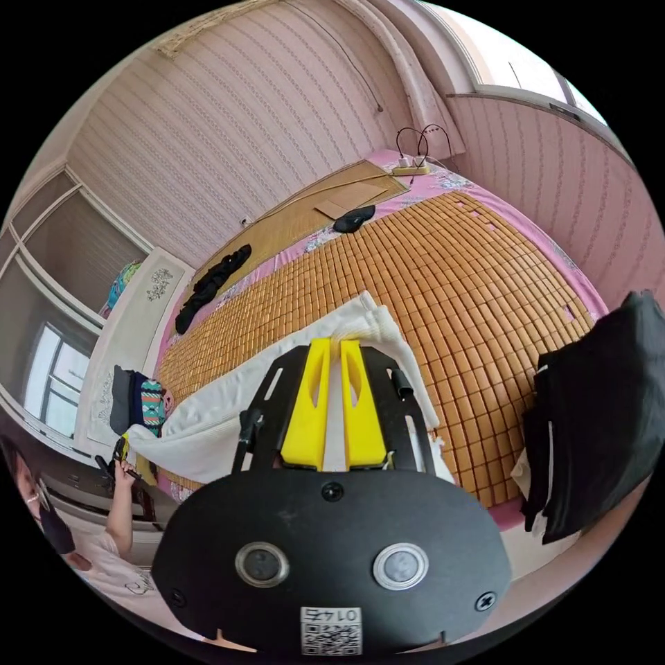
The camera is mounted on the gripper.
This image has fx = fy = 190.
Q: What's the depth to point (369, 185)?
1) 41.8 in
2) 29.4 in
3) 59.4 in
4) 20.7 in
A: 2
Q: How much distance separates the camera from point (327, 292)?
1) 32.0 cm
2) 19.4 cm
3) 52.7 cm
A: 3
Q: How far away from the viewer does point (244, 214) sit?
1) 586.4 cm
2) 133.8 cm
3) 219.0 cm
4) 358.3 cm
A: 2
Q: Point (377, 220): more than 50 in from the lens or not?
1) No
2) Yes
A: 1
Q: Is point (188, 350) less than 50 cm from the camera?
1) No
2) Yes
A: 1
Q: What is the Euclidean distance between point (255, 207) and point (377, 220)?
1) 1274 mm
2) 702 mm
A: 1
